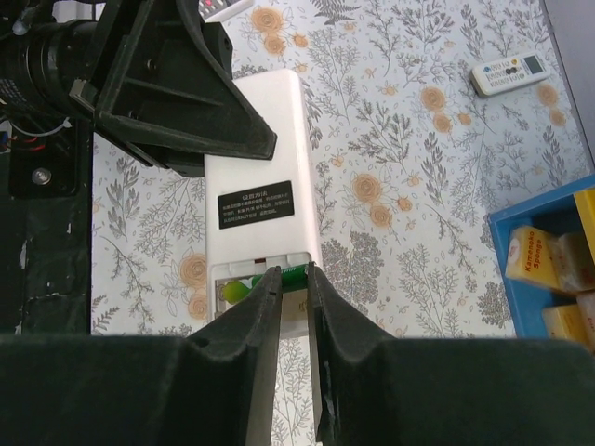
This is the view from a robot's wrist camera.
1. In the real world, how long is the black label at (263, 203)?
3.6 cm
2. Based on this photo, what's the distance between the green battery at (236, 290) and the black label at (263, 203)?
4.1 cm
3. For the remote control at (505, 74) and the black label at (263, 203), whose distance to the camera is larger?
The remote control
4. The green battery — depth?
16.2 cm
